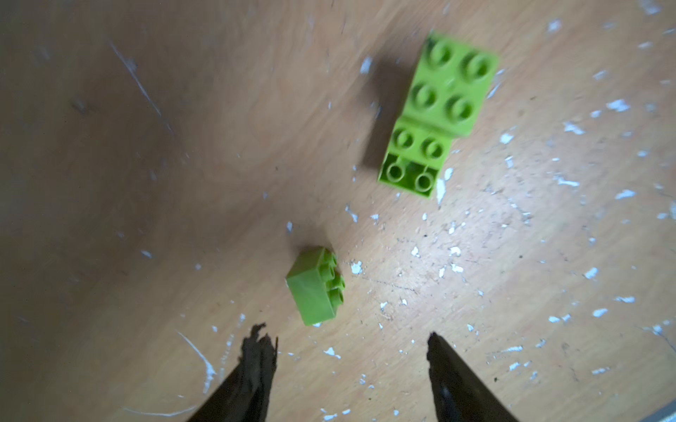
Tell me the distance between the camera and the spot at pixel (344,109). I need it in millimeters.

Roughly 142 mm.

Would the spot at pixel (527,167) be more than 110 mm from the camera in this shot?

Yes.

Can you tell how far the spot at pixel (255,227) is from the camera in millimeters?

Roughly 161 mm.

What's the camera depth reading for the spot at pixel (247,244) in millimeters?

Roughly 164 mm.

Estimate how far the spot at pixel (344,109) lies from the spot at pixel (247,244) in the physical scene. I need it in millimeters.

Roughly 106 mm.

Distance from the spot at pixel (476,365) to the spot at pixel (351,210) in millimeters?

Roughly 144 mm.

